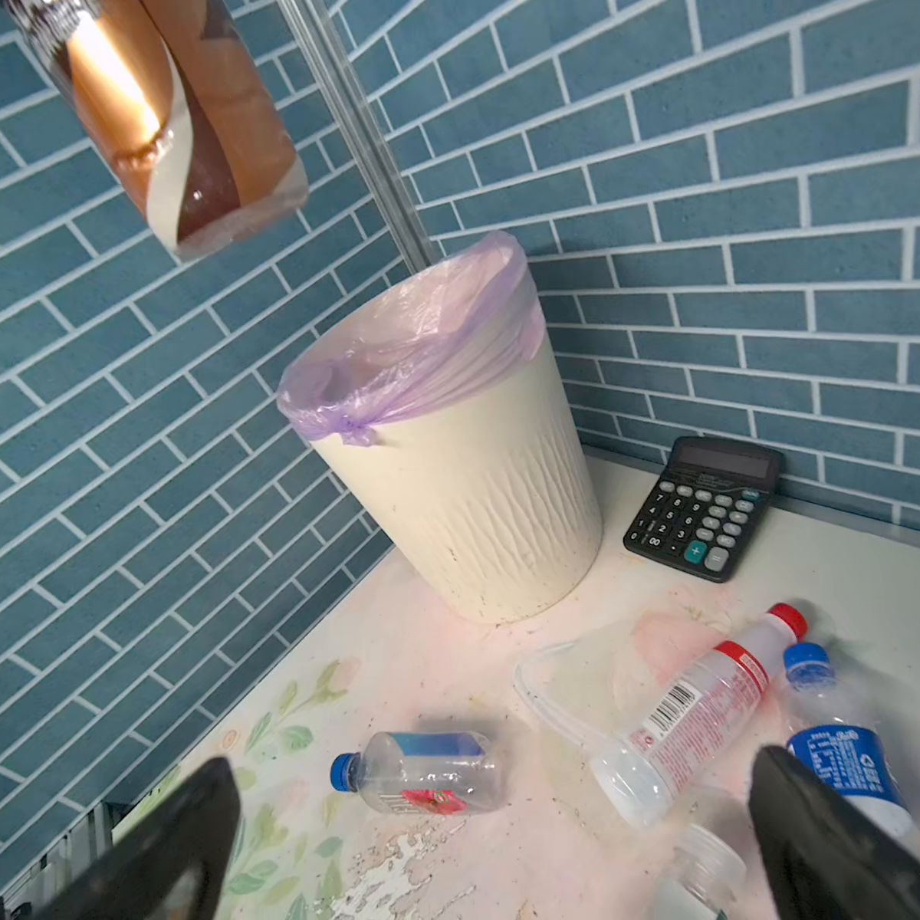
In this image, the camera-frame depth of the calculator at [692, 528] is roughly 54 cm.
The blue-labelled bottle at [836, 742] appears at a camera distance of 33 cm.
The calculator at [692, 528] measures 11 cm across.
